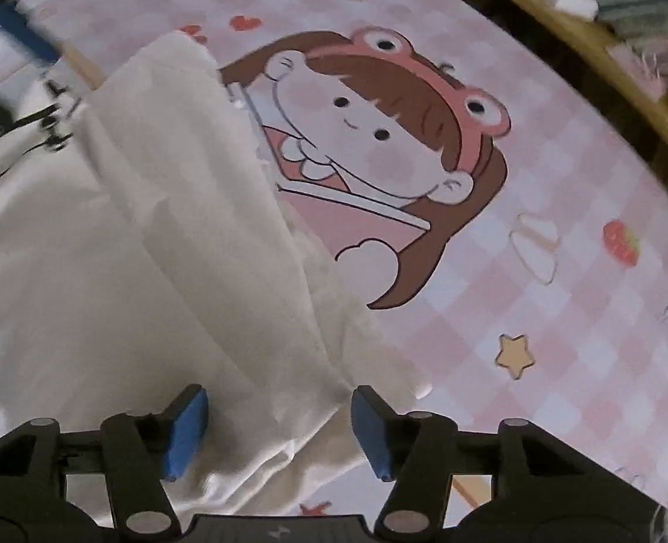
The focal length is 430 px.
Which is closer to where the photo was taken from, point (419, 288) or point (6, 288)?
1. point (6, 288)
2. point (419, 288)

1

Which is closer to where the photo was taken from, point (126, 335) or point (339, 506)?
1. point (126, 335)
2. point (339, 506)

1

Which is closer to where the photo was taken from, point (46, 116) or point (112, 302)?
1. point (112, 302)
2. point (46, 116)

1

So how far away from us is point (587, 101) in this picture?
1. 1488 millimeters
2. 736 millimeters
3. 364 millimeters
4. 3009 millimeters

3

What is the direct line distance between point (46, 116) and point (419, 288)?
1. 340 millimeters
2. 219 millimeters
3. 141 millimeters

2

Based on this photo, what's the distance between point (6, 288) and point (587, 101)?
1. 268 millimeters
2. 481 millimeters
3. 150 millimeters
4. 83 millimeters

2

